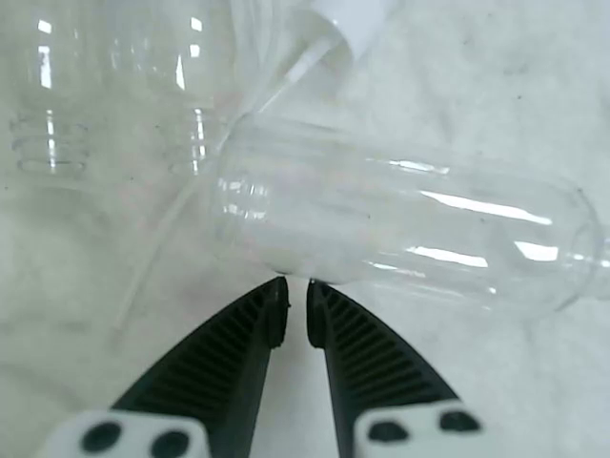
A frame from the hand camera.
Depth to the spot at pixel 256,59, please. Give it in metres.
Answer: About 0.145 metres.
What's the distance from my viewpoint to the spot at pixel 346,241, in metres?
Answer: About 0.135 metres.
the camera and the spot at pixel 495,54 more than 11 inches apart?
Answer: No.
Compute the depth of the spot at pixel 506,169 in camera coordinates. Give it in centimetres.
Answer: About 14.0 centimetres.
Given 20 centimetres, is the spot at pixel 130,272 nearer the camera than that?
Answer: Yes.
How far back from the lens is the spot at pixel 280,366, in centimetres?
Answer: About 13.6 centimetres.
